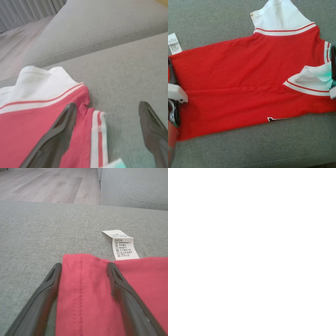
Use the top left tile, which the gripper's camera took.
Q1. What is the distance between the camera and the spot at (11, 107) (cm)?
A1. That's 21.2 centimeters.

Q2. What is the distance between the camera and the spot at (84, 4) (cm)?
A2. That's 85.2 centimeters.

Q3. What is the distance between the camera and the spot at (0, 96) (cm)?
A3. That's 25.7 centimeters.

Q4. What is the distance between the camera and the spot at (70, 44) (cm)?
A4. That's 50.0 centimeters.

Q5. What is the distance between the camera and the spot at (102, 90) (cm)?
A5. That's 19.2 centimeters.

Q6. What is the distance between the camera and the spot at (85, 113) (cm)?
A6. That's 16.1 centimeters.

